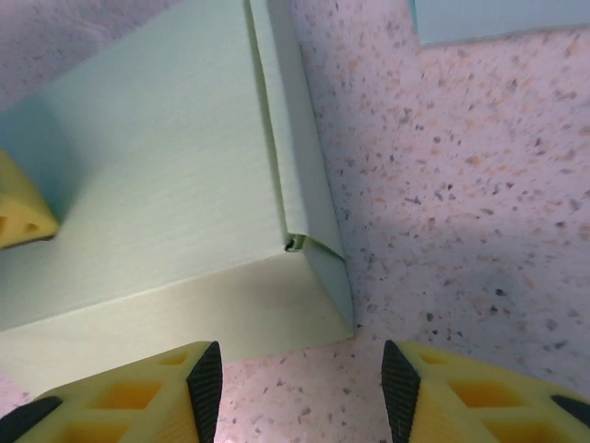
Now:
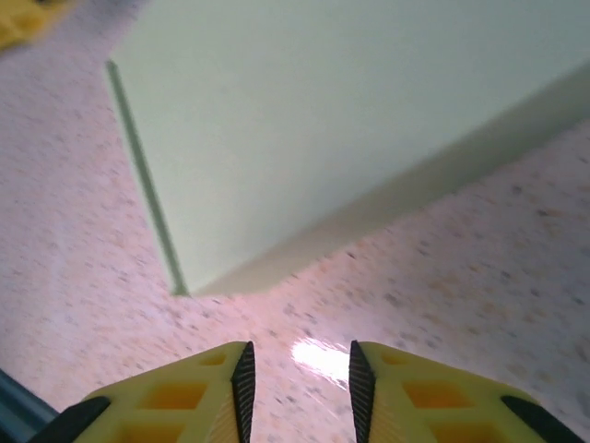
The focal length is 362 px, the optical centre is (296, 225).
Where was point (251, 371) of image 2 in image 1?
on the gripper
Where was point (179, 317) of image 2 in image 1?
out of view
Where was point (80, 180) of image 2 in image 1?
out of view
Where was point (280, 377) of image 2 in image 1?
out of view
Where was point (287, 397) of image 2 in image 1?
out of view
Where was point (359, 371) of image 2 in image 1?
on the gripper
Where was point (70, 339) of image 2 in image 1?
out of view
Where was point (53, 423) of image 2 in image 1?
on the gripper
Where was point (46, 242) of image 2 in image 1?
out of view
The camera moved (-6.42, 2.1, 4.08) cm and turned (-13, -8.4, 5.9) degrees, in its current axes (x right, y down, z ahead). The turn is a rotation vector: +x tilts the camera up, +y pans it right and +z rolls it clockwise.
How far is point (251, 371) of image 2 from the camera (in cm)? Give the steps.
In image 1: it moves with the camera, so can't triangulate
Estimated depth ~ 9.0 cm
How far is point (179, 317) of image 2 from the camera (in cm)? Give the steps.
In image 1: out of view, so can't triangulate
Estimated depth ~ 18.2 cm
